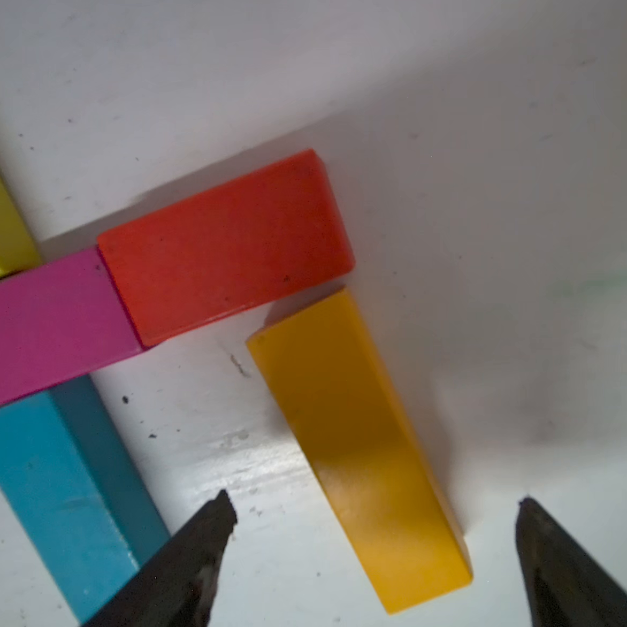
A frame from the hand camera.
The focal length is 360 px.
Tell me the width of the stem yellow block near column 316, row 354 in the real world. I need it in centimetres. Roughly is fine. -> Probably around 3 centimetres.
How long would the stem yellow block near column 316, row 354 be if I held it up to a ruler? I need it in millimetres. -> I make the stem yellow block near column 316, row 354 about 87 millimetres.
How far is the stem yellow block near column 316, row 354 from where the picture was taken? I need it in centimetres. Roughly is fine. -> Roughly 9 centimetres.
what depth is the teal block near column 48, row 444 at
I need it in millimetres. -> Approximately 101 millimetres.
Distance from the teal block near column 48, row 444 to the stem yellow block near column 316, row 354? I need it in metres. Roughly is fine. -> That's roughly 0.08 metres.
